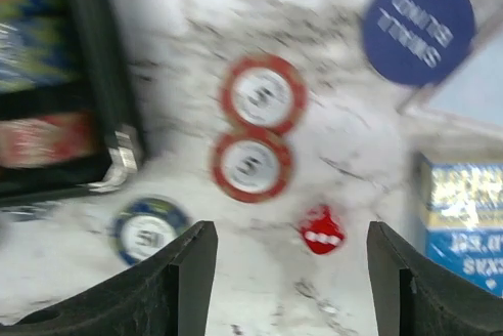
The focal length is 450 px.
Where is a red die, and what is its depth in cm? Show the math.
Pixel: (320, 229)
Edges: (303, 240), (337, 220)
Apparent span = sqrt((337 - 303)^2 + (240 - 220)^2) = 39 px
True span: about 1.9 cm
Depth = focal length * true span / apparent span = 450 * 1.9 / 39 = 21.9 cm
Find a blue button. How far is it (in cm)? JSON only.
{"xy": [419, 16], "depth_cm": 18.9}
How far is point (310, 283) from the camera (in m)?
0.24
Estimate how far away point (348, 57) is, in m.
0.20
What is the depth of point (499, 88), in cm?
19.8
